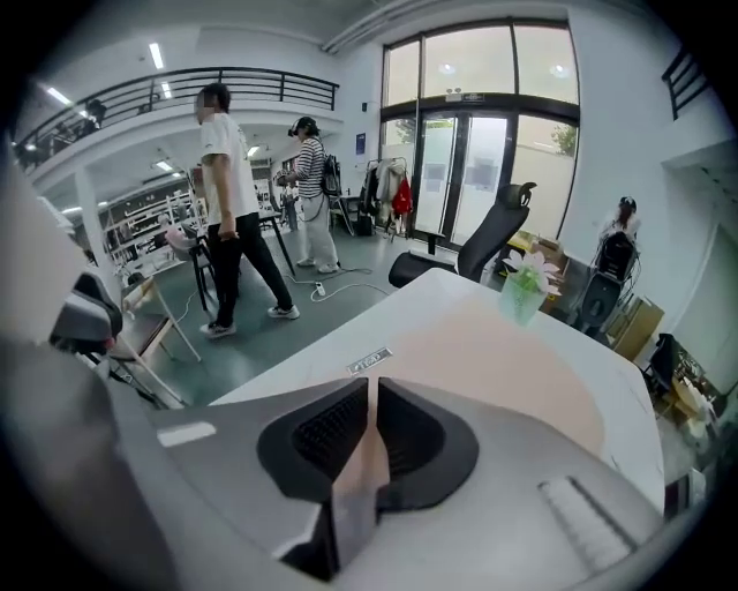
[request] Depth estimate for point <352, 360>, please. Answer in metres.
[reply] 0.227 m
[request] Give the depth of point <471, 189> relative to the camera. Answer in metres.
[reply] 2.268 m
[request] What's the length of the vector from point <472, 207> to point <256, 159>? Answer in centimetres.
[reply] 659.2 cm
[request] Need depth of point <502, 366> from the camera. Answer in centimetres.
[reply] 21.2 cm
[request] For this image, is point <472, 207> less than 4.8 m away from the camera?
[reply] Yes
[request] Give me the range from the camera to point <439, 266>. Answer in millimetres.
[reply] 835 mm
